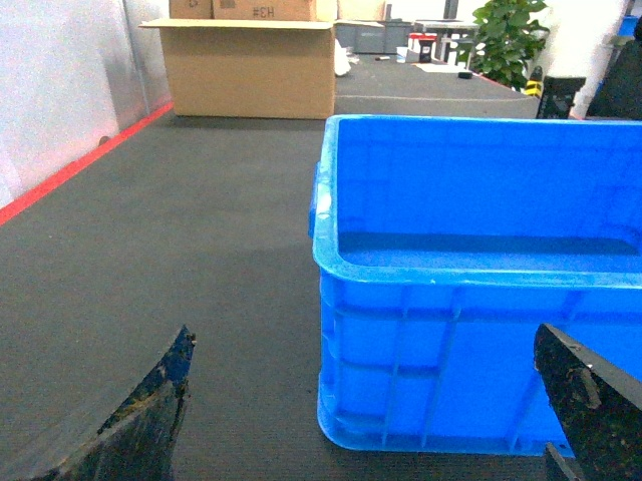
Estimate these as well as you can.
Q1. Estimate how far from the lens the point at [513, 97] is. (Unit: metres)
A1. From where the picture was taken, the point at [513, 97] is about 1.54 m away.

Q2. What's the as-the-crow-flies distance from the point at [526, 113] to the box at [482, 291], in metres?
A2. Straight-line distance, the point at [526, 113] to the box at [482, 291]: 1.32 m.

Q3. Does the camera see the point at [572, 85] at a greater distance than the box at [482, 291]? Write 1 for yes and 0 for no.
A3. 1

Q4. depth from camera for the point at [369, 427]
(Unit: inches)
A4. From the lens, the point at [369, 427] is about 12 in away.

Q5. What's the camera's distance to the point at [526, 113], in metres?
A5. The distance from the camera to the point at [526, 113] is 1.32 m.

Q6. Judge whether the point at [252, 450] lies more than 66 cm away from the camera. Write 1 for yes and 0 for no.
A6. 0

